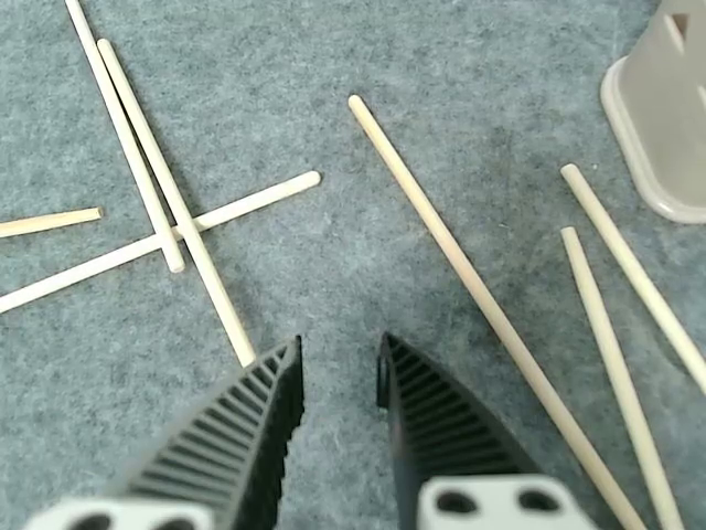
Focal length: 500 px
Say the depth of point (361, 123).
Maybe 194 mm.

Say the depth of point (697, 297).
Maybe 165 mm.

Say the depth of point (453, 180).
Maybe 185 mm.

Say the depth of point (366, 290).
Maybe 176 mm.

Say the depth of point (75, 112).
Maybe 211 mm.

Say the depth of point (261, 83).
Maybe 207 mm.

